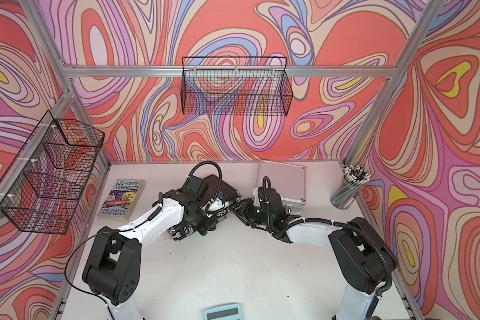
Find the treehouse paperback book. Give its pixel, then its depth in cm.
(123, 197), 105.4 cm
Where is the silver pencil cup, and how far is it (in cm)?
(355, 177), 92.8 cm
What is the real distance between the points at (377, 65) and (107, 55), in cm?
96.3
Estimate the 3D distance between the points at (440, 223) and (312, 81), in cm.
62.7
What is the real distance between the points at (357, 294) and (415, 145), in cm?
59.0
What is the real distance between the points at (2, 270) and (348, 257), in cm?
83.9
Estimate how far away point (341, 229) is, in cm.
54.7
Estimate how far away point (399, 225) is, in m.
0.93
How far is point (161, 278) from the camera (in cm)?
88.0
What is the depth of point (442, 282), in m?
0.75
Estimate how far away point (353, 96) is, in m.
1.01
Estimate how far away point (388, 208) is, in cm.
98.2
